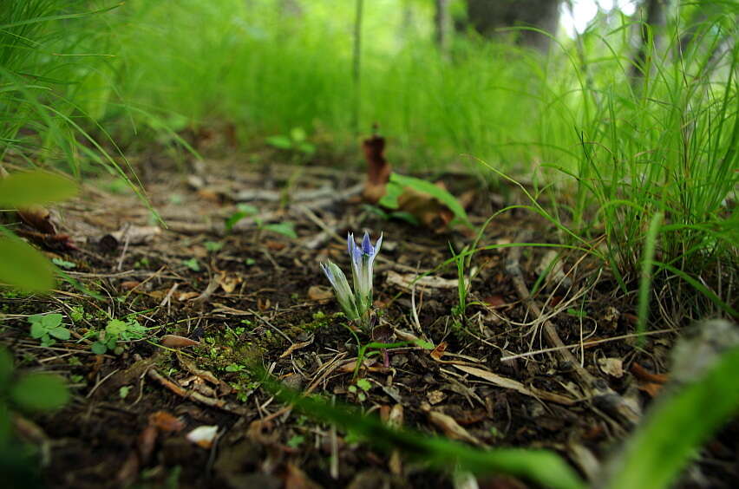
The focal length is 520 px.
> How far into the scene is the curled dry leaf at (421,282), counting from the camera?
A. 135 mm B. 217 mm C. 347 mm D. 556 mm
C.
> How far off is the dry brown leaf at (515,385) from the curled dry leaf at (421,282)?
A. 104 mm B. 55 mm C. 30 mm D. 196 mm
A.
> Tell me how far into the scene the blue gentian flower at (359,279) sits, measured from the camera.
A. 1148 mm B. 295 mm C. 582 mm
B.
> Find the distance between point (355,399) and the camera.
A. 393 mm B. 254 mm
B.
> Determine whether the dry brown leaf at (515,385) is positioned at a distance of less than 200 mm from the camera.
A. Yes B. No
B.
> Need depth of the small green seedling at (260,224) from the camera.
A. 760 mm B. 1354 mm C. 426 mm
C.
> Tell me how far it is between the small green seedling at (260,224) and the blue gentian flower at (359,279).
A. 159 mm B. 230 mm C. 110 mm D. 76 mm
A.
